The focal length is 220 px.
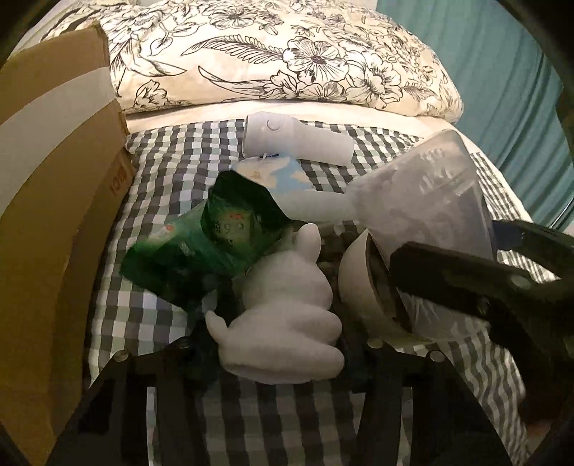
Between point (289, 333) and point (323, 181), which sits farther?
point (323, 181)

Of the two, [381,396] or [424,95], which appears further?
[424,95]

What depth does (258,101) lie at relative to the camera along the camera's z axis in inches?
10.67

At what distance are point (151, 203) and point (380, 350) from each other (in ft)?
0.58

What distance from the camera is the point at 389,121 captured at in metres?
0.29

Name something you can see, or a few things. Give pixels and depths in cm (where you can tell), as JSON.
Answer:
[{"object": "cardboard box", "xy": [54, 215]}, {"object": "white plush toy", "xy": [287, 323], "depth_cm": 7.9}]

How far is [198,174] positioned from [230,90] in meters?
0.17

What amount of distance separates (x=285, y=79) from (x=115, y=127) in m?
0.23

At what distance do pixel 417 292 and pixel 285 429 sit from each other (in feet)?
0.29

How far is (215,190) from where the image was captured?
72 mm

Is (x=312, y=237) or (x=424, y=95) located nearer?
(x=312, y=237)

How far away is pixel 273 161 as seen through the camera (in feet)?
0.52

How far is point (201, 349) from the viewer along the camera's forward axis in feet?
0.26

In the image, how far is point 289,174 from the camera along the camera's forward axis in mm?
153

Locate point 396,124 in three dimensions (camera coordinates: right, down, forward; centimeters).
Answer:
(19.4, -20.1, 28.7)

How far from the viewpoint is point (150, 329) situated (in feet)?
0.34

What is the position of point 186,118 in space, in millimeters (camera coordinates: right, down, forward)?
(-119, -163, 232)

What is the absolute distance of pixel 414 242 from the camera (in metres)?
0.06
